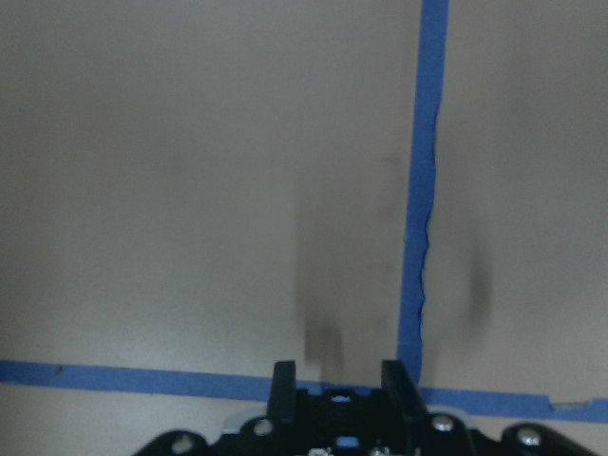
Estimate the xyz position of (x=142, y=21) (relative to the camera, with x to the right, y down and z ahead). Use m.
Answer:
(-0.061, -0.078, 0.165)

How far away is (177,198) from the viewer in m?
0.17

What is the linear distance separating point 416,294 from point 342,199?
0.04 metres

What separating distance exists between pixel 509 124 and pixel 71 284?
0.18m

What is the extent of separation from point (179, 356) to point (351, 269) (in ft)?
0.25

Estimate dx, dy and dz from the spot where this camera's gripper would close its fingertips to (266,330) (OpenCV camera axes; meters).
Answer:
(-0.027, -0.019, 0.010)

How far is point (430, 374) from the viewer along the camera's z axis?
16.9 cm

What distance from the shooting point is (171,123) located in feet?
0.55

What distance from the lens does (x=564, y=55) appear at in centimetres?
15.9

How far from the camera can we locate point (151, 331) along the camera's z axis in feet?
0.57

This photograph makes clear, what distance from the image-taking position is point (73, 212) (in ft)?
0.56

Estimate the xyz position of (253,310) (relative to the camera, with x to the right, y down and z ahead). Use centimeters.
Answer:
(-2.0, 3.1, 17.1)

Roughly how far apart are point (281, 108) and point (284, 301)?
0.07 m

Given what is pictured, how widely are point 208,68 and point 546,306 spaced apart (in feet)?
0.51

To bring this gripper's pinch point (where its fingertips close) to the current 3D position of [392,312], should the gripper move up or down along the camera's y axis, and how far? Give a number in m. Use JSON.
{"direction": "up", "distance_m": 0.026}

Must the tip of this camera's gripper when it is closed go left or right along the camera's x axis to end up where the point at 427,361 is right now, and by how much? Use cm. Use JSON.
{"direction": "right", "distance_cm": 3.4}

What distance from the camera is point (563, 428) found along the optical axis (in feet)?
0.55

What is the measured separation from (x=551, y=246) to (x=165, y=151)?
5.87 inches

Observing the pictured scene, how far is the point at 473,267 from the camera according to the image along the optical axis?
0.543 feet

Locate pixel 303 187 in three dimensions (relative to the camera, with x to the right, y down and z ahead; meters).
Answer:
(-0.001, -0.016, 0.167)

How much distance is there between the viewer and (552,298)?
16.5 centimetres

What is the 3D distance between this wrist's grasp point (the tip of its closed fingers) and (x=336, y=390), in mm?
7
